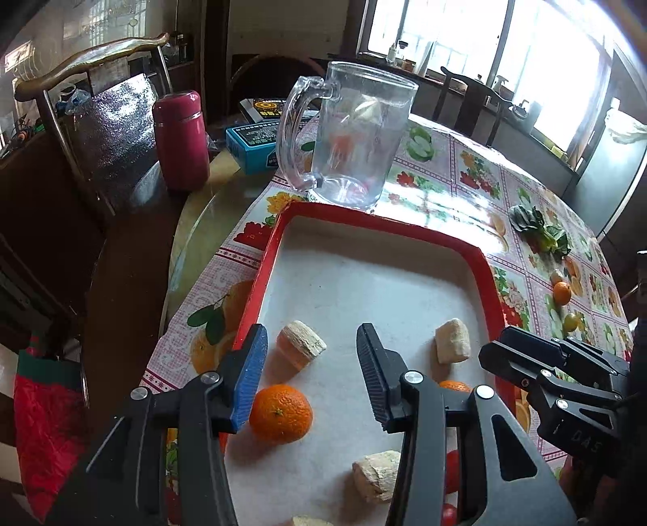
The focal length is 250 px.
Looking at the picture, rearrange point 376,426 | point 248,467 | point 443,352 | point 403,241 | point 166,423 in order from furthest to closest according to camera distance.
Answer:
point 403,241 > point 443,352 > point 376,426 > point 248,467 > point 166,423

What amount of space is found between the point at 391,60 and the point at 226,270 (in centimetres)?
157.7

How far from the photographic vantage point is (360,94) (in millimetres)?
159

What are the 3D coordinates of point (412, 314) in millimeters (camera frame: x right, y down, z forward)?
(84, 41, 192)

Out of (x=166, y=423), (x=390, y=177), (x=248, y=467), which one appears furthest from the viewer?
(x=390, y=177)

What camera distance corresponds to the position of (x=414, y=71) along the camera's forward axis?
1.055 metres

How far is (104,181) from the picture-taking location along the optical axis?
14.18 inches

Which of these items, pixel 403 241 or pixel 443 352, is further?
pixel 403 241

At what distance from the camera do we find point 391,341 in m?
0.177

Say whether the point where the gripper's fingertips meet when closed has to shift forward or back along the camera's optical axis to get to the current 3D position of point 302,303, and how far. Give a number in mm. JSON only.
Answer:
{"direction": "forward", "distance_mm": 56}

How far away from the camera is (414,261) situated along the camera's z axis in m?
0.225

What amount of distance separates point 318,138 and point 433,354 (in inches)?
8.34

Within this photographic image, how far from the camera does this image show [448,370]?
16.5cm

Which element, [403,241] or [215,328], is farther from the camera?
[403,241]

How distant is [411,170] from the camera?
12.83 inches

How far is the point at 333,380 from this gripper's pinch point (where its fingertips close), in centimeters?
5.1

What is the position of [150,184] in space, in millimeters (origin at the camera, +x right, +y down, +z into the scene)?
(-249, -125, 314)

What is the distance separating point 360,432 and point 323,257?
143 millimetres

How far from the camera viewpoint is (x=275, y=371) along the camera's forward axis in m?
0.154

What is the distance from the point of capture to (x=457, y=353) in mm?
148

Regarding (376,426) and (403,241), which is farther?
(403,241)

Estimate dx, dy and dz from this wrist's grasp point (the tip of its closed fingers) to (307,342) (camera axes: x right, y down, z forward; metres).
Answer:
(-0.002, 0.012, 0.017)

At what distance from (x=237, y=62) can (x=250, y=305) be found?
1805 mm

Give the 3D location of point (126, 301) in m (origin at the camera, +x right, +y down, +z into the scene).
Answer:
(-0.183, 0.036, 0.196)

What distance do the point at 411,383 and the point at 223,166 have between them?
381mm

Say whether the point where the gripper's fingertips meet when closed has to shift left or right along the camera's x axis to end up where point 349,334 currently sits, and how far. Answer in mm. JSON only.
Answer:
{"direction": "right", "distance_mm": 29}

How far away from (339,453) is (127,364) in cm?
18.2
